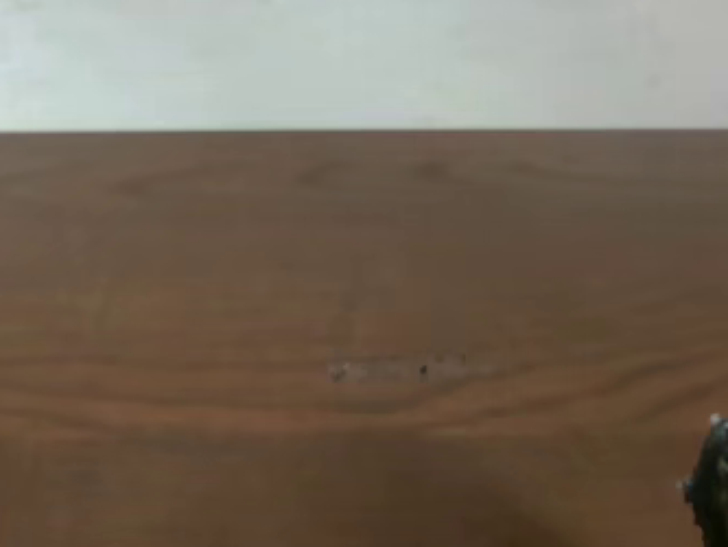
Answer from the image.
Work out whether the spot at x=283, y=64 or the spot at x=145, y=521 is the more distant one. The spot at x=283, y=64.
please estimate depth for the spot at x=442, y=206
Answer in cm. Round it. 51 cm.
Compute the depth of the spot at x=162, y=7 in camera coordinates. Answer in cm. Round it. 54 cm.
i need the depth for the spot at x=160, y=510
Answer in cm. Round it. 29 cm.
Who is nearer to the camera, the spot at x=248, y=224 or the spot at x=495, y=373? The spot at x=495, y=373.
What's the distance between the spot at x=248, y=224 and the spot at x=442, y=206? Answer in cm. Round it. 14 cm.
